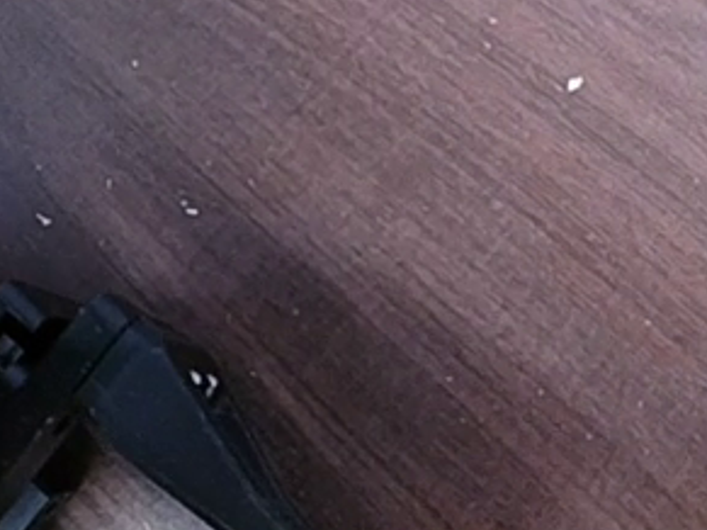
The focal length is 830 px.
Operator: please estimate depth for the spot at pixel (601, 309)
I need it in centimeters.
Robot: 20.5 centimeters or so.
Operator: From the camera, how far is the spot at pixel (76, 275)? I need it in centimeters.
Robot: Looks like 22.9 centimeters.
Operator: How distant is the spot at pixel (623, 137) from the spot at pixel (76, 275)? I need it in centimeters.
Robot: Roughly 15.9 centimeters in a straight line.
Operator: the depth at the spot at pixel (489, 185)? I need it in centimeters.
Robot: Somewhere near 21.8 centimeters.
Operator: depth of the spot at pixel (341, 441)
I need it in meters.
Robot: That's 0.206 meters.
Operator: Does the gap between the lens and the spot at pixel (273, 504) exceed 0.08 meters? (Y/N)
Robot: Y
